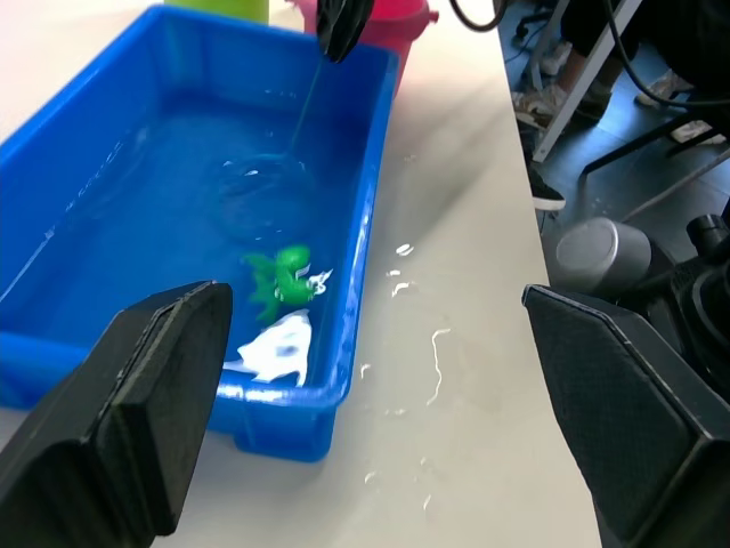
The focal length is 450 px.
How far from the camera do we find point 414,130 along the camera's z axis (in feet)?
1.329

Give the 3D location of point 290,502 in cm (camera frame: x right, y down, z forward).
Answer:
(-3.3, 10.4, 20.3)

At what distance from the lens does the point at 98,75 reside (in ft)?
0.864

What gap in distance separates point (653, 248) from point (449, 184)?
0.781 feet

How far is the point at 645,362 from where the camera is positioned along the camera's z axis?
0.064 meters

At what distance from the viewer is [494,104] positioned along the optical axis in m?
0.458

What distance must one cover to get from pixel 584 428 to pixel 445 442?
165mm

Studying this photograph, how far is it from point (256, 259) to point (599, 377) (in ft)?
0.707

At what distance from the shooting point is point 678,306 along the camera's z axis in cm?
36.0

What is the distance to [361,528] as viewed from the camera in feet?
0.665

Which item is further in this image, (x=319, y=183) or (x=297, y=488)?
(x=319, y=183)

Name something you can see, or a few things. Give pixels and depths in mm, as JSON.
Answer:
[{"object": "tub", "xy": [354, 275], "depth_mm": 204}]

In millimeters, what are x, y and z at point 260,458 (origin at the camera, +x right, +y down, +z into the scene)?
(-48, 87, 211)

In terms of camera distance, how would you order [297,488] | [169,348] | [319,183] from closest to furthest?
[169,348]
[297,488]
[319,183]

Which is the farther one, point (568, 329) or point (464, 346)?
point (464, 346)

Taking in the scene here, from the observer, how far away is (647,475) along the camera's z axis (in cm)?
6.3

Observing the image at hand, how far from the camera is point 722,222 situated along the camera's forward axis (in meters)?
0.460

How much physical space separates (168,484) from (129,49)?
0.312 meters
